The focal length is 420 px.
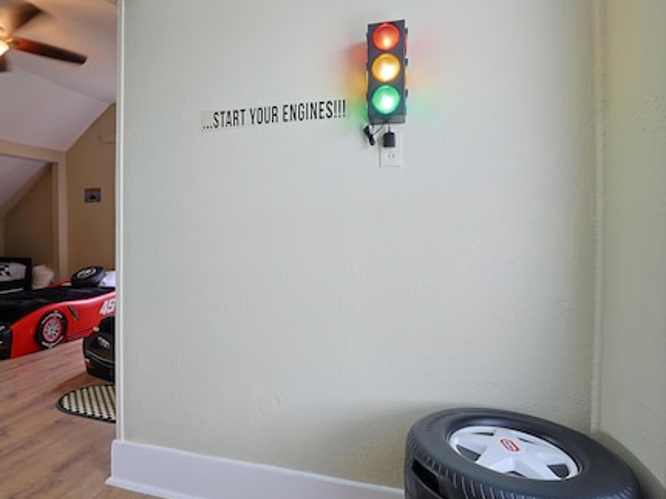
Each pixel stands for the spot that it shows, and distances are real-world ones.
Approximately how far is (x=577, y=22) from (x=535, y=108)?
0.26 meters

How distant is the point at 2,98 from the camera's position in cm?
391

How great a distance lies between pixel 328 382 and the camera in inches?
57.3

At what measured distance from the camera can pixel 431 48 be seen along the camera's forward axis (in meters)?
1.37

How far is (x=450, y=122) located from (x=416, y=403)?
2.96 feet

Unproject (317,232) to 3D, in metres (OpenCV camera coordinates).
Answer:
(-0.06, -0.06, 1.44)

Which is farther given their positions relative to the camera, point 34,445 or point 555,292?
point 34,445

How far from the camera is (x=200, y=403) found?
153cm

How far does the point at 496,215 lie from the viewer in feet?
4.46

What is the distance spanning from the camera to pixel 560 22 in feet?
4.31

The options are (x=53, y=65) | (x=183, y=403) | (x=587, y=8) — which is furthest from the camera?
(x=53, y=65)

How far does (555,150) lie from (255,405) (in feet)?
4.17

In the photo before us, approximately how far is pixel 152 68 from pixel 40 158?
470cm

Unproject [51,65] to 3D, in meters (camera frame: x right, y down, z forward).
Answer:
(-2.78, -1.82, 3.70)

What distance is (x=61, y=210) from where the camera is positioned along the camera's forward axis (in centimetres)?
535

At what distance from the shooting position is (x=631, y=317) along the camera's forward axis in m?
1.15

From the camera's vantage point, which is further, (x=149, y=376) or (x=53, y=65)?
(x=53, y=65)

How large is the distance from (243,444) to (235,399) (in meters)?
0.16

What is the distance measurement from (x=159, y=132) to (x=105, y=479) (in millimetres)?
1417

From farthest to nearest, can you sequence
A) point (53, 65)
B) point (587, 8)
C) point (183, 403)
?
1. point (53, 65)
2. point (183, 403)
3. point (587, 8)

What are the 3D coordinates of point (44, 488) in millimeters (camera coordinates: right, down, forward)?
(-1134, 941, 1499)

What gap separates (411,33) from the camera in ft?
4.53
